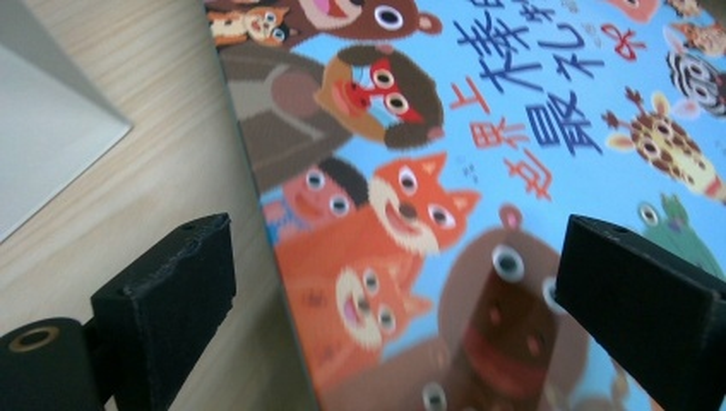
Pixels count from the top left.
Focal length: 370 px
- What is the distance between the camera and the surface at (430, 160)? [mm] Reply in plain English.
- Approximately 116 mm.
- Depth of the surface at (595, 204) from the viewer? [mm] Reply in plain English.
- Approximately 118 mm.
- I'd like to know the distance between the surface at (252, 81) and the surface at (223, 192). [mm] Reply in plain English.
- Approximately 41 mm.
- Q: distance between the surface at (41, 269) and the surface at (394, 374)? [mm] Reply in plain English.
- The distance is about 108 mm.
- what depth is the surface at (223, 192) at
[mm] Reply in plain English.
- 132 mm, roughly.
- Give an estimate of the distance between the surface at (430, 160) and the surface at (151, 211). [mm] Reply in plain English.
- About 93 mm.
